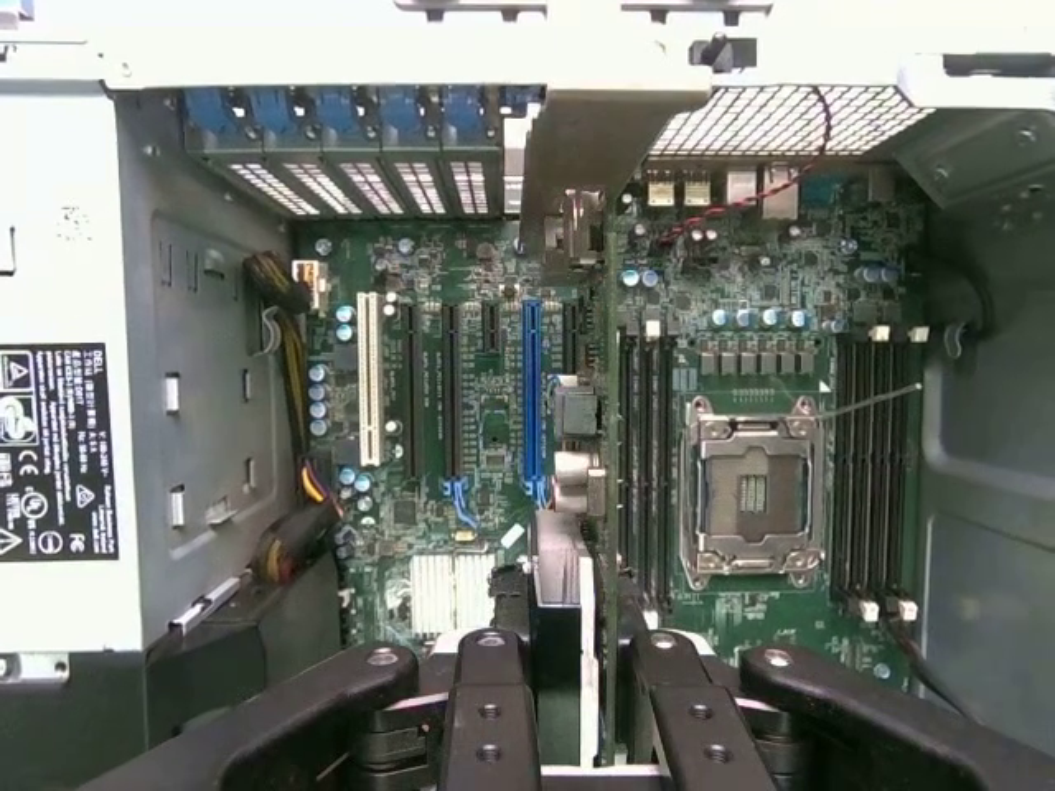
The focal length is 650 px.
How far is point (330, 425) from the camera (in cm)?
33.0
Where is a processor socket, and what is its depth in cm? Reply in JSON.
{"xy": [752, 470], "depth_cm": 33.7}
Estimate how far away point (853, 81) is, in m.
0.182
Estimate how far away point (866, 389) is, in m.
0.334
